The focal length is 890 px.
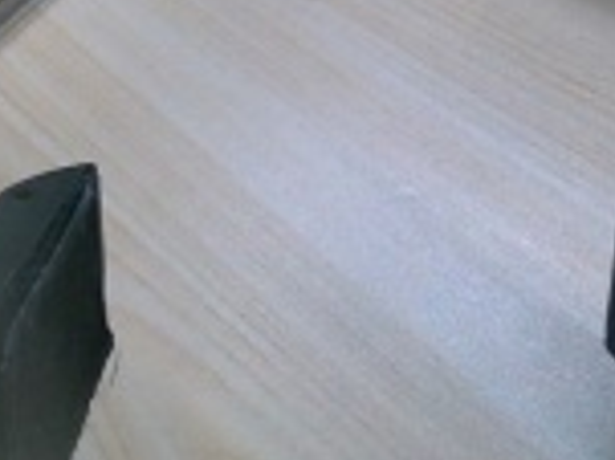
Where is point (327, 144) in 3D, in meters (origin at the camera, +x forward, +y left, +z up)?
(0.166, -0.004, 0.016)

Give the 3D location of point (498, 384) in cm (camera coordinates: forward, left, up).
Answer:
(13.2, -2.8, -2.2)

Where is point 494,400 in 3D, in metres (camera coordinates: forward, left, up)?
(0.132, -0.027, -0.025)

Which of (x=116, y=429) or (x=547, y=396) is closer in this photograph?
(x=547, y=396)

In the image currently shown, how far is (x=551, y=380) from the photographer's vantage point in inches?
5.11

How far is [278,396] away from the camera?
145mm

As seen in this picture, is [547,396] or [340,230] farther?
[340,230]

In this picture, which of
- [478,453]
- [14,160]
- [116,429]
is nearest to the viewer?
[478,453]

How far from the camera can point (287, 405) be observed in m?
0.14

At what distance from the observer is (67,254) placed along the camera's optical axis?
8.5 cm

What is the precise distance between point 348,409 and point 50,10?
0.443 ft

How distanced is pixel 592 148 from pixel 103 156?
99 mm

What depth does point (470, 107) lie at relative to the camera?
15.8cm

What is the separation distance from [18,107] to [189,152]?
0.177 feet

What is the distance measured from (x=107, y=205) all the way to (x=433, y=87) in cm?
6.9

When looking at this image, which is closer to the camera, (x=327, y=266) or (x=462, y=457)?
(x=462, y=457)

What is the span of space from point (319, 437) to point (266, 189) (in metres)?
0.05

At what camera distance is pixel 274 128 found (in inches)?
6.79

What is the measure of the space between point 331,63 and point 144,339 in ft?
0.21

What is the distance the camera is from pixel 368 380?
0.461ft

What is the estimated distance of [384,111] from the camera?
16.4 cm

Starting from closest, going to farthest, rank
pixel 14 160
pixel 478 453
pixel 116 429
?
pixel 478 453, pixel 116 429, pixel 14 160

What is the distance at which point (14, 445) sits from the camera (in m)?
0.07
